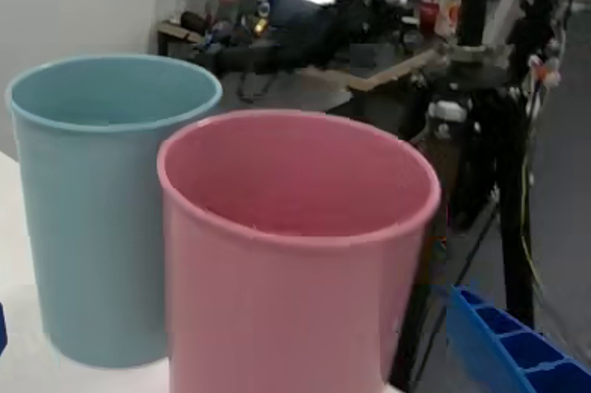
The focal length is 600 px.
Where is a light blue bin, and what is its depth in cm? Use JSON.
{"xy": [86, 148], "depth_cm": 39.3}
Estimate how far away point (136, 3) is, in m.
1.918
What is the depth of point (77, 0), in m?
1.747
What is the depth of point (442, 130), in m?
0.739
